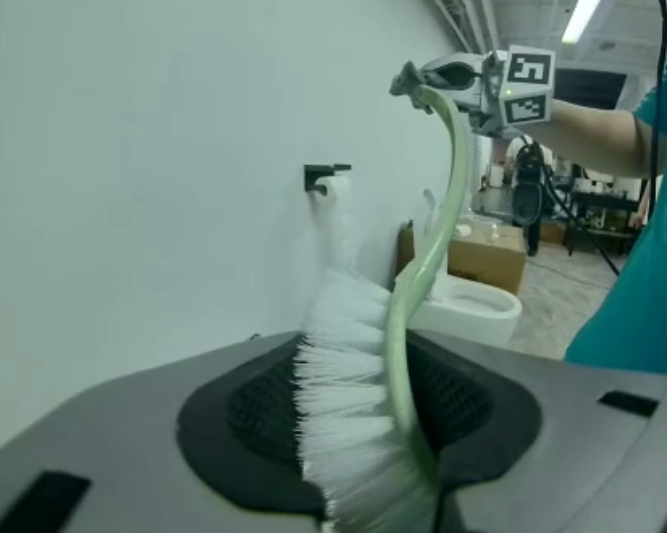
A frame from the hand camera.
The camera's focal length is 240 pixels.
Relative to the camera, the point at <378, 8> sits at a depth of 795mm.
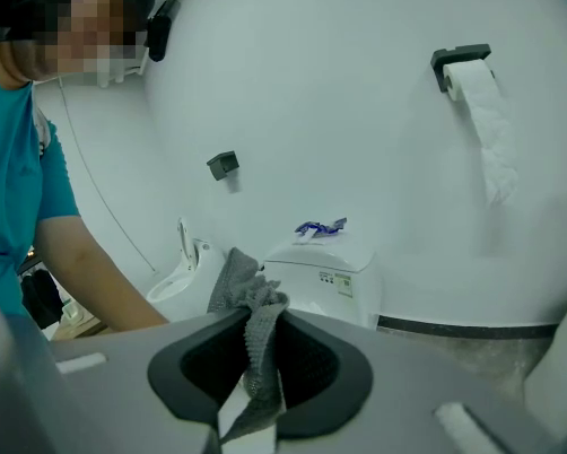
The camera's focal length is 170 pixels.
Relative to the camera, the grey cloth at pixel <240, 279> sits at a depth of 115mm.
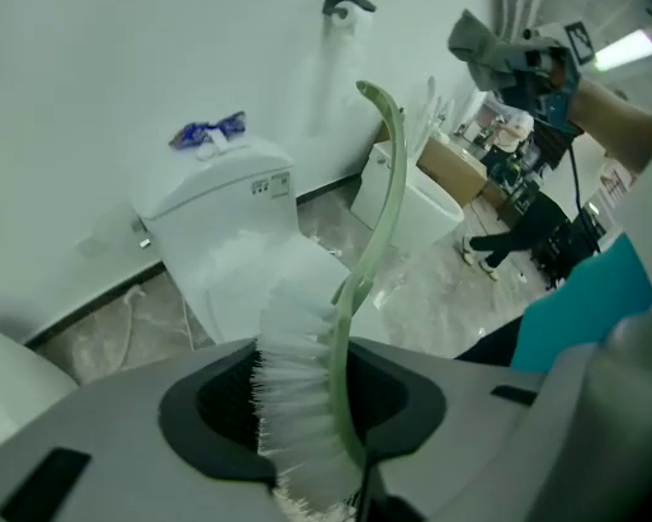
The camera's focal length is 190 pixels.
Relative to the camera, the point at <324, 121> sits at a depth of 776mm.
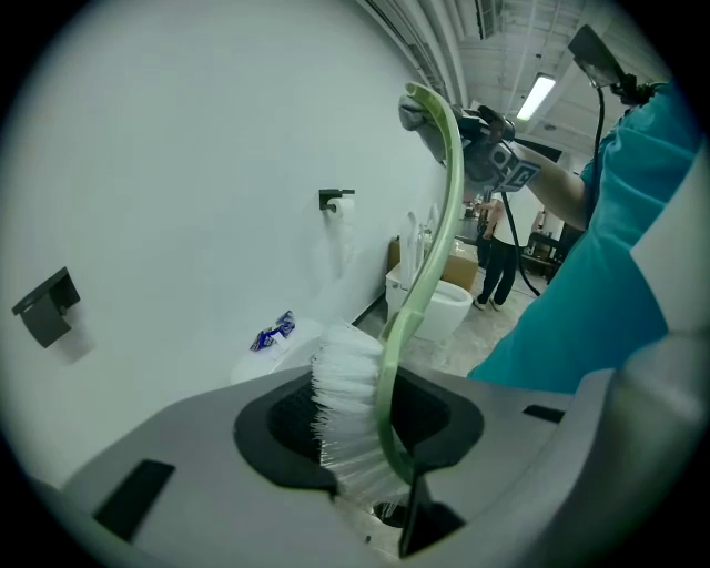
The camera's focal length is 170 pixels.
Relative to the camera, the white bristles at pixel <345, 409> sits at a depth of 73mm.
